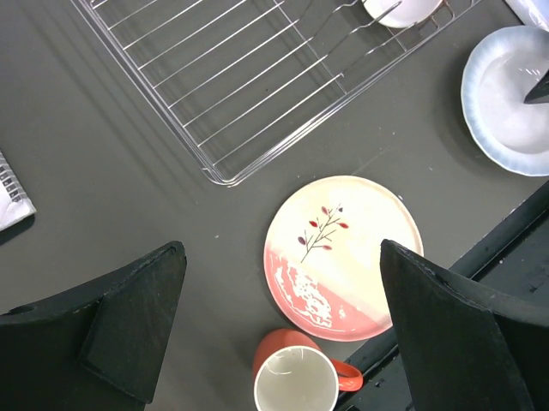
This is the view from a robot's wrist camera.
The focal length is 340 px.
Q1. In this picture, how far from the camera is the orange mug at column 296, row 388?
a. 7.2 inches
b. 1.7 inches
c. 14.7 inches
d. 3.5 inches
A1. c. 14.7 inches

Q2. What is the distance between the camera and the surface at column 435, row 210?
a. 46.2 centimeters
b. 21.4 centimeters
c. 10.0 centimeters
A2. a. 46.2 centimeters

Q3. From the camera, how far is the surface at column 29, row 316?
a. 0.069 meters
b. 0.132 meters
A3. a. 0.069 meters

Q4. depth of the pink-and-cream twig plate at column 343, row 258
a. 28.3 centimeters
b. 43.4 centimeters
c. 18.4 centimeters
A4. b. 43.4 centimeters

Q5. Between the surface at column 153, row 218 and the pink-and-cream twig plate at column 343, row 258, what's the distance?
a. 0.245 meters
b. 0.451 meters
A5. a. 0.245 meters

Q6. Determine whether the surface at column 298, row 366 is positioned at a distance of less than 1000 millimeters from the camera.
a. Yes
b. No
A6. a. Yes

